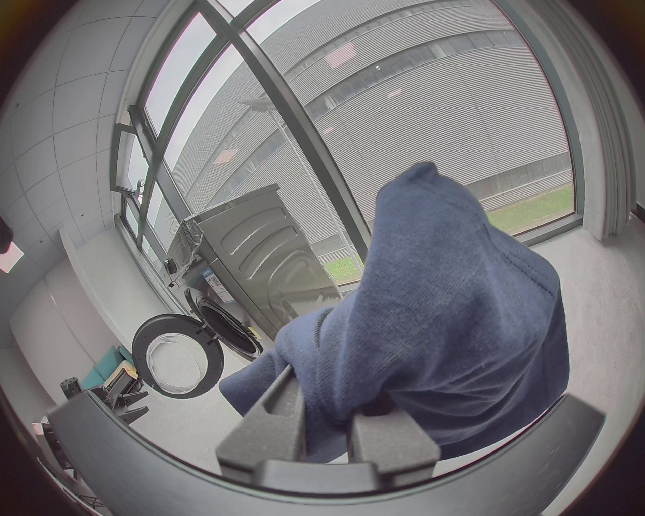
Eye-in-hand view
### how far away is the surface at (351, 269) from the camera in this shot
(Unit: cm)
roughly 119.3 centimeters

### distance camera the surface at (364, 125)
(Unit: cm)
roughly 73.5 centimeters

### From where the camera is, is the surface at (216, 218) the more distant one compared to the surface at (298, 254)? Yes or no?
no

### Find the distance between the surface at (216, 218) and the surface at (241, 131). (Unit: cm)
roughly 92.8 centimeters

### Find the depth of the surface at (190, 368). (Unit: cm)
roughly 59.7 centimeters

